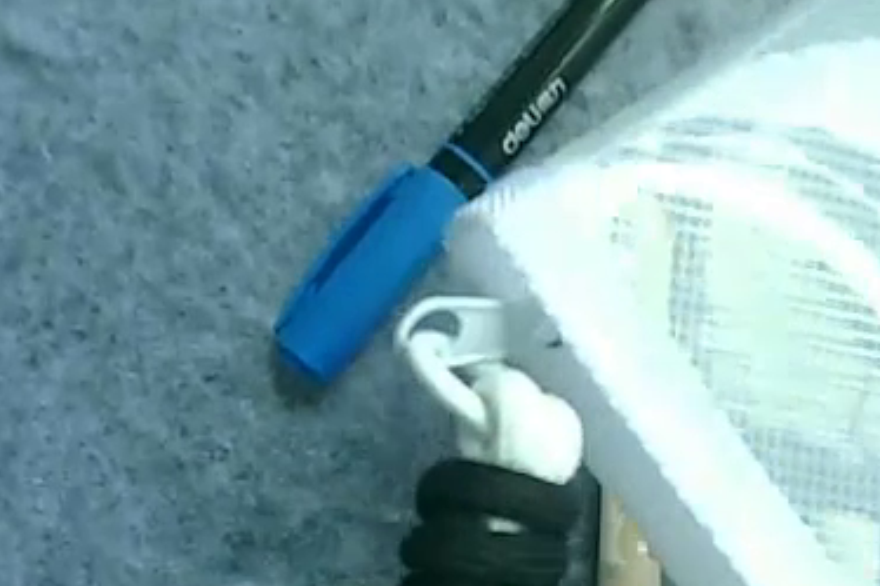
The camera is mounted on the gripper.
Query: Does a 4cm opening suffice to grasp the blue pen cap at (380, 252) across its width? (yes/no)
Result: Yes
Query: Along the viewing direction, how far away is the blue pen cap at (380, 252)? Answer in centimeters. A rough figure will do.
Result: Roughly 18cm
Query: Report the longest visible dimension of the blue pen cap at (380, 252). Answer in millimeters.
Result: Roughly 40mm
